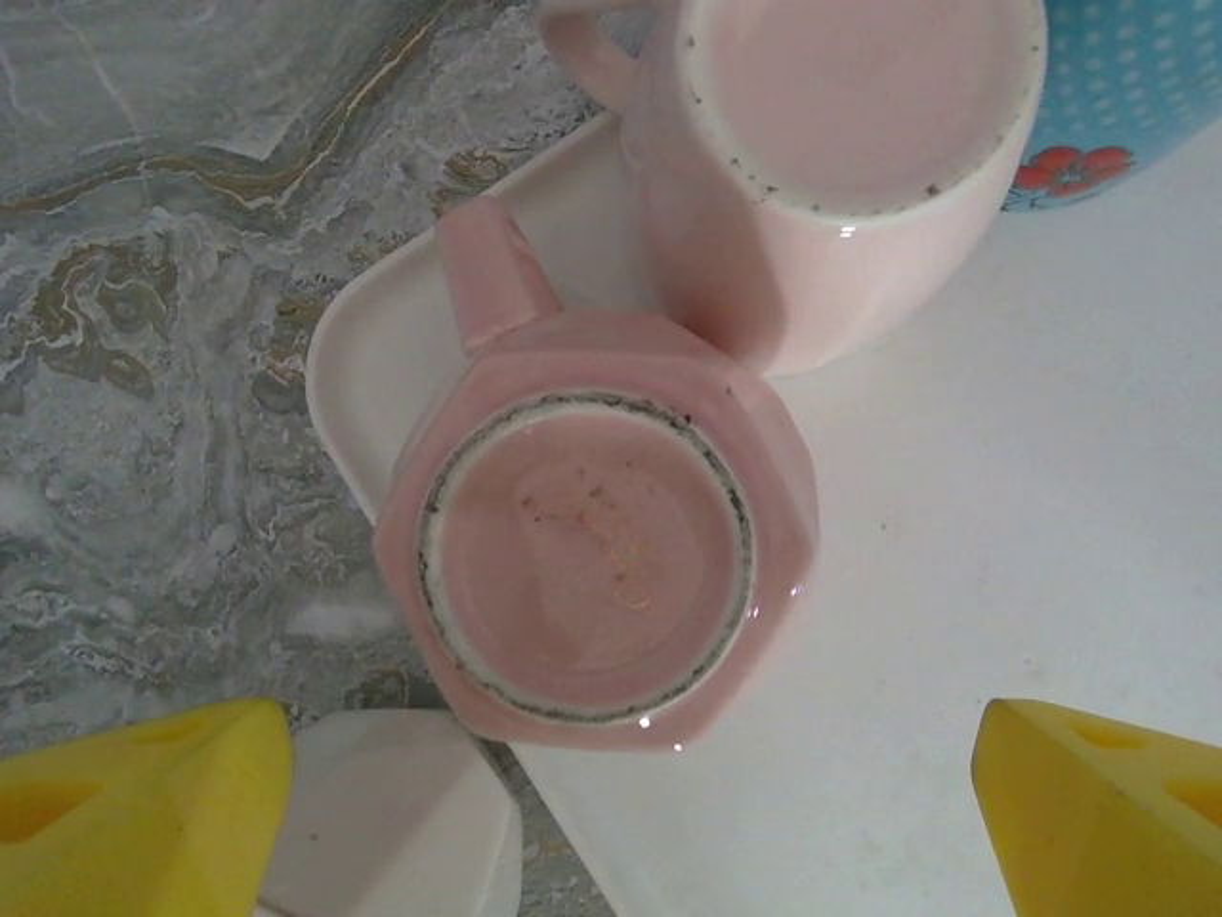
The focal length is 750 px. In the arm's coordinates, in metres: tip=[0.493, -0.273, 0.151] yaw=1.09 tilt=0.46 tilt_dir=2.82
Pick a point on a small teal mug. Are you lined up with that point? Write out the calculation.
Small teal mug: pixel (1135, 65)
Spot straight below the gripper: (637, 712)
Error right in the picture ~ 0.090 m
Error up in the picture ~ 0.108 m
Picture right, in the arm's axes = (cos(yaw), sin(yaw)) = (cos(1.09), sin(1.09)) = (0.462, 0.887)
Picture up, in the arm's axes = (-sin(yaw), cos(yaw)) = (-0.887, 0.462)
Move = error right * picture right + error up * picture up = 0.090 * (0.462, 0.887) + 0.108 * (-0.887, 0.462) = (-0.054, 0.130) m
New position = tip + move = (0.493, -0.273) + (-0.054, 0.130) = (0.439, -0.143) m
Distance to move = sqrt((-0.054)**2 + 0.130**2) = 0.141 m
Lined up (within 0.02 m)? 0.141 >= 0.02, so no
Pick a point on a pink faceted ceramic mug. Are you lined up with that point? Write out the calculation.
Pink faceted ceramic mug: pixel (596, 535)
Spot straight below the gripper: (637, 712)
Error right in the picture ~ -0.005 m
Error up in the picture ~ 0.025 m
Picture right, in the arm's axes = (cos(yaw), sin(yaw)) = (cos(1.09), sin(1.09)) = (0.462, 0.887)
Picture up, in the arm's axes = (-sin(yaw), cos(yaw)) = (-0.887, 0.462)
Move = error right * picture right + error up * picture up = -0.005 * (0.462, 0.887) + 0.025 * (-0.887, 0.462) = (-0.024, 0.007) m
New position = tip + move = (0.493, -0.273) + (-0.024, 0.007) = (0.469, -0.266) m
Distance to move = sqrt((-0.024)**2 + 0.007**2) = 0.025 m
Lined up (within 0.02 m)? 0.025 >= 0.02, so no
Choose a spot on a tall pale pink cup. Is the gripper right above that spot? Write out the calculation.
Tall pale pink cup: pixel (825, 148)
Spot straight below the gripper: (637, 712)
Error right in the picture ~ 0.028 m
Error up in the picture ~ 0.080 m
Picture right, in the arm's axes = (cos(yaw), sin(yaw)) = (cos(1.09), sin(1.09)) = (0.462, 0.887)
Picture up, in the arm's axes = (-sin(yaw), cos(yaw)) = (-0.887, 0.462)
Move = error right * picture right + error up * picture up = 0.028 * (0.462, 0.887) + 0.080 * (-0.887, 0.462) = (-0.058, 0.062) m
New position = tip + move = (0.493, -0.273) + (-0.058, 0.062) = (0.435, -0.211) m
Distance to move = sqrt((-0.058)**2 + 0.062**2) = 0.085 m
Lined up (within 0.02 m)? 0.085 >= 0.02, so no
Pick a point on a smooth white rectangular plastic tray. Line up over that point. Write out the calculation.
Smooth white rectangular plastic tray: pixel (1020, 453)
Spot straight below the gripper: (637, 712)
Error right in the picture ~ 0.099 m
Error up in the picture ~ 0.037 m
Picture right, in the arm's axes = (cos(yaw), sin(yaw)) = (cos(1.09), sin(1.09)) = (0.462, 0.887)
Picture up, in the arm's axes = (-sin(yaw), cos(yaw)) = (-0.887, 0.462)
Move = error right * picture right + error up * picture up = 0.099 * (0.462, 0.887) + 0.037 * (-0.887, 0.462) = (0.013, 0.105) m
New position = tip + move = (0.493, -0.273) + (0.013, 0.105) = (0.506, -0.168) m
Distance to move = sqrt(0.013**2 + 0.105**2) = 0.106 m
Lined up to begin with (within 0.02 m)? 0.106 >= 0.02, so no
